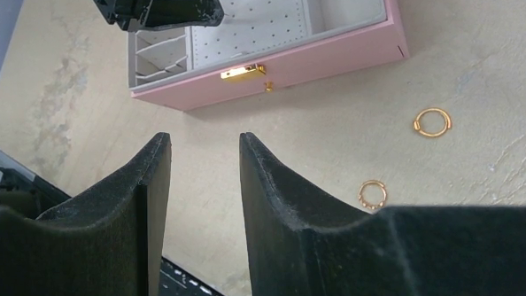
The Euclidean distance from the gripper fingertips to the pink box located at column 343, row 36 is 152 millimetres.
